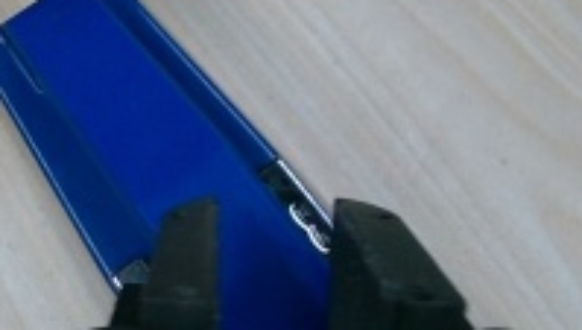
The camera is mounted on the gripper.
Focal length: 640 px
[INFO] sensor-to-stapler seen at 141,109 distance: 6.7 inches
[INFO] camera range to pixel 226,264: 6.1 inches
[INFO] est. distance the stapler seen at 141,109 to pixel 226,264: 1.9 inches
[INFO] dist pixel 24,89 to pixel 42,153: 0.8 inches
